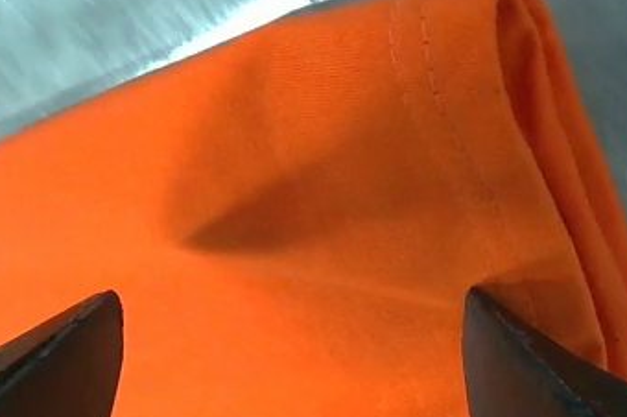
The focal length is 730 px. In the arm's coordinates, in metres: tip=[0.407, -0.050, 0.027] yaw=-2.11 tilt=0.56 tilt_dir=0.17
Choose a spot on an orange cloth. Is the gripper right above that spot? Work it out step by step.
Orange cloth: pixel (290, 200)
Going straight down, the gripper lands at: (309, 285)
Error right in the picture ≈ -0.003 m
Error up in the picture ≈ 0.022 m
Picture right, in the arm's axes = (cos(yaw), sin(yaw)) = (cos(-2.11), sin(-2.11)) = (-0.513, -0.858)
Picture up, in the arm's axes = (-sin(yaw), cos(yaw)) = (0.858, -0.513)
Move = error right × picture right + error up × picture up = -0.003 × (-0.513, -0.858) + 0.022 × (0.858, -0.513) = (0.020, -0.009) m
Target = tip + move = (0.407, -0.050) + (0.020, -0.009) = (0.427, -0.059) m
Length of the move = √(0.020² + (-0.009)²) = 0.022 m
Lined up (within 0.02 m)? 0.022 ≥ 0.02, so no
